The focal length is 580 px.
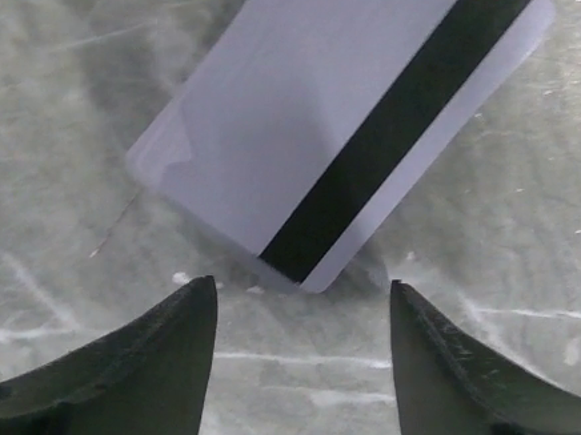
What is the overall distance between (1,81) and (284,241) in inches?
3.17

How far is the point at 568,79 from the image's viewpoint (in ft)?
0.445

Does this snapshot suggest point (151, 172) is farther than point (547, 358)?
No

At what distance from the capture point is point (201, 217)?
14.1 cm

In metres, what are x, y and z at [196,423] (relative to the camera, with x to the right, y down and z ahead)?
(-0.020, 0.044, 0.124)

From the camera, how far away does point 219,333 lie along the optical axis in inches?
6.54

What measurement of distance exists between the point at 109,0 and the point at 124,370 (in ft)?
0.300

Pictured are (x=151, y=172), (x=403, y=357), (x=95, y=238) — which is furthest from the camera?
(x=95, y=238)

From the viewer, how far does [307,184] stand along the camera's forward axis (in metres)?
0.136

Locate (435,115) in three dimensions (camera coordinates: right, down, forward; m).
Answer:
(0.033, -0.023, 0.128)

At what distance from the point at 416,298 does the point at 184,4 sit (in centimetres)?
8.7

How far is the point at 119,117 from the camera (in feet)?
0.484

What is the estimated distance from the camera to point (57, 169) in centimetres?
15.3

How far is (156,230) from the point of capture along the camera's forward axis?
157 mm

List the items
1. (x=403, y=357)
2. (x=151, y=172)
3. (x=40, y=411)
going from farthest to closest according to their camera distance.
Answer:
(x=151, y=172) → (x=403, y=357) → (x=40, y=411)

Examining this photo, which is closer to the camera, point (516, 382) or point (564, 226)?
point (516, 382)

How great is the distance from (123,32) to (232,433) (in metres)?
0.119

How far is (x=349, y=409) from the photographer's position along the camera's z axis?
6.77 inches

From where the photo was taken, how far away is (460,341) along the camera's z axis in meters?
0.100

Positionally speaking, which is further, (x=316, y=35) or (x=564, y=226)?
(x=564, y=226)

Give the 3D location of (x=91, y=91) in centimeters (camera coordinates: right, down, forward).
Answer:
(-4.9, -3.1, 14.6)

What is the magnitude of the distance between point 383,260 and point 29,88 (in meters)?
0.100

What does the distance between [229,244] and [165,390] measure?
57mm
